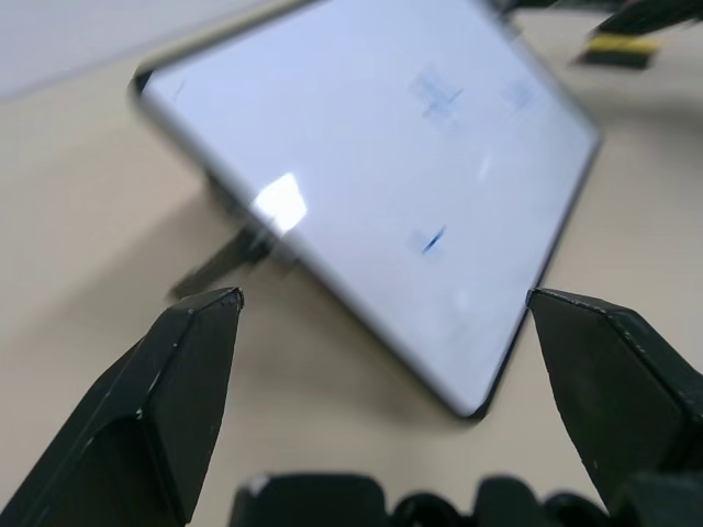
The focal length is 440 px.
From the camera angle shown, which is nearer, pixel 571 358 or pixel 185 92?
pixel 571 358

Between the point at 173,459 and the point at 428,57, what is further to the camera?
the point at 428,57

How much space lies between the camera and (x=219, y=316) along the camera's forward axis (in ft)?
0.281

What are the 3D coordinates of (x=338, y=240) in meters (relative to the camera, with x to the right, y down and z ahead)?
(-0.005, -0.010, 0.182)

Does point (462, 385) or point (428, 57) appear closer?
point (462, 385)

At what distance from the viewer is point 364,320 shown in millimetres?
176

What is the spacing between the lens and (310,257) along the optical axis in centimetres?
17.2

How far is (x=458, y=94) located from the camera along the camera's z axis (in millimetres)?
259

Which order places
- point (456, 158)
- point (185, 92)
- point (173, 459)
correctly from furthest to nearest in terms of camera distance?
1. point (456, 158)
2. point (185, 92)
3. point (173, 459)

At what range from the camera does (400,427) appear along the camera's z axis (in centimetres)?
17.7

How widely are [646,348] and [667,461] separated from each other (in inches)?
0.64

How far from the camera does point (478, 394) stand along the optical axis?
18.4 cm

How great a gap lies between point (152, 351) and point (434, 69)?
0.798 ft

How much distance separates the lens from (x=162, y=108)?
0.162m

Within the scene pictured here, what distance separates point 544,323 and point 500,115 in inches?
8.44

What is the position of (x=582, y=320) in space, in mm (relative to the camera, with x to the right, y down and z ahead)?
(43, 10, 81)

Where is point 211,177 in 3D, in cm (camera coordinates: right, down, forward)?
(-5.3, -3.4, 16.5)

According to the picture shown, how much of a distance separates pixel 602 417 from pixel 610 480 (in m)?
0.010

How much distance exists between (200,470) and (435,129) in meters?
0.211

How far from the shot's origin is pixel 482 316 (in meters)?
0.204

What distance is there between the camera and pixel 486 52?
292mm

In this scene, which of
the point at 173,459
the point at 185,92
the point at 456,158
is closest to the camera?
the point at 173,459
